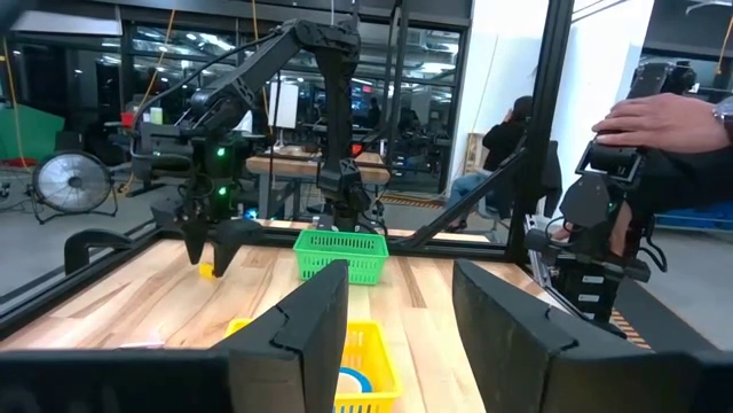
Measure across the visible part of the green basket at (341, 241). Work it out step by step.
Physical span ≈ 14.4 cm
Edge pixels: (296, 253), (385, 260)
Apparent span = √((385 - 296)² + (260 - 253)²) = 89 px
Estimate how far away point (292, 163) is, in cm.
200.1
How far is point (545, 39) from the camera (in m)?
0.70
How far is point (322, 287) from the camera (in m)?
0.08
